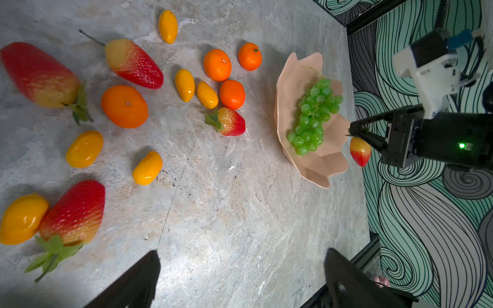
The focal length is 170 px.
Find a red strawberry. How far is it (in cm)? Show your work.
Location: (360, 152)
Opposite edges: (350, 145), (369, 158)
Span in pixels = √((369 - 350)² + (158 - 145)²) = 23 px
Physical span ≈ 3.8 cm
Distance from the camera = focal length × physical span / span in pixels = 170 × 3.8 / 23 = 28.1 cm
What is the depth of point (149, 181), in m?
0.200
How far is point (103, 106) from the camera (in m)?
0.179
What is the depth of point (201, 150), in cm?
25.9
